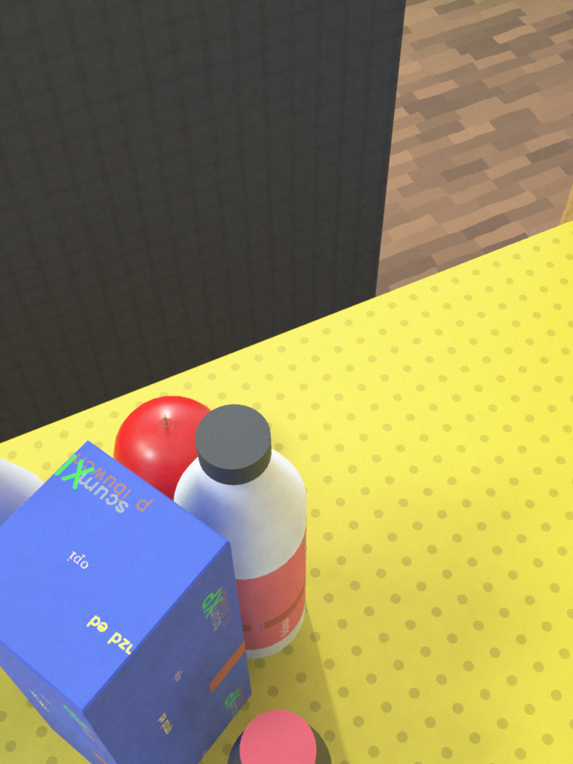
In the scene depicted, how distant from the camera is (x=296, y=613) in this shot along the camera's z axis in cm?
49.4

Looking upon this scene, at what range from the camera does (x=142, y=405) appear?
543 mm

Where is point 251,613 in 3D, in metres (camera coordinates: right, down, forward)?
(-0.017, 0.111, 0.458)

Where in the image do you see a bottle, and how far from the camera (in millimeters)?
(252, 521), 397 millimeters

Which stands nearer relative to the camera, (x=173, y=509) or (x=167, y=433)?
(x=173, y=509)

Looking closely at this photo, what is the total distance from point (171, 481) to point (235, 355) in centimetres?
13.2

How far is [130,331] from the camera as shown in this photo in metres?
1.01

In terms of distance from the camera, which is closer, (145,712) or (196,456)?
(145,712)

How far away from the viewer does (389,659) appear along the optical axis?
1.683ft

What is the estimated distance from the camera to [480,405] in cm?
60.2

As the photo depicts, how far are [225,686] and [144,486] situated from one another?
140 mm

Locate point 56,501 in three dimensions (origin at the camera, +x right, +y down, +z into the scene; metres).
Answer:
(-0.085, 0.044, 0.354)

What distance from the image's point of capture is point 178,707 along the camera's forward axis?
0.40 meters

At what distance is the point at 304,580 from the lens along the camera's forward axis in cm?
47.9

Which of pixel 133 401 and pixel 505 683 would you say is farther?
pixel 133 401

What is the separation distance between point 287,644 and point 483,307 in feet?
0.88

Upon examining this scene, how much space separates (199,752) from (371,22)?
0.63m

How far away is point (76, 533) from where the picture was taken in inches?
13.66
